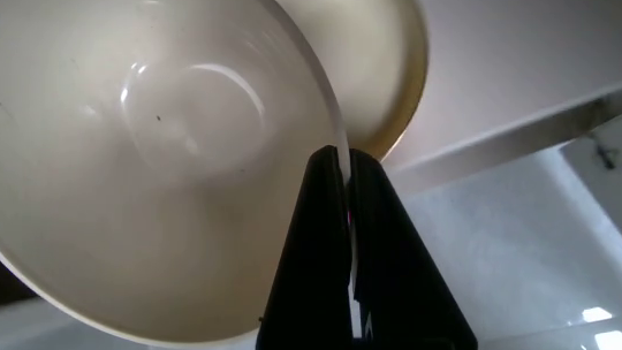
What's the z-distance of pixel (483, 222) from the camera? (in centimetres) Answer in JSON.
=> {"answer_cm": 61.2}
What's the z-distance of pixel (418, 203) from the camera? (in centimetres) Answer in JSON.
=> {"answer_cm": 65.4}
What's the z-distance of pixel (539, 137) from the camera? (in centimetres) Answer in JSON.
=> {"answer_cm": 47.9}
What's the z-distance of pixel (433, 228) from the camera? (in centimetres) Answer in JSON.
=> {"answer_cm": 63.9}
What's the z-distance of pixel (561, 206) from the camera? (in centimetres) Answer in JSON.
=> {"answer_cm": 57.3}
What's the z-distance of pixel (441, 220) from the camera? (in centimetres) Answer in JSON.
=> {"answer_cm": 63.5}
